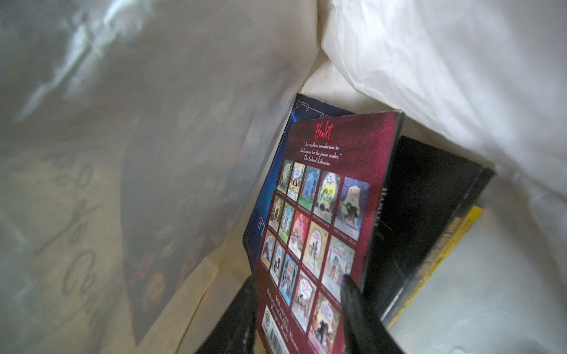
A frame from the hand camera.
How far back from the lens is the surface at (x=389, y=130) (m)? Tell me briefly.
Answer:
Roughly 0.106 m.
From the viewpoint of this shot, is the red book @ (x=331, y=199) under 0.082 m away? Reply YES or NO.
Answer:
NO
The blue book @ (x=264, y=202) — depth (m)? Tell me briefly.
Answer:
Roughly 0.228 m.
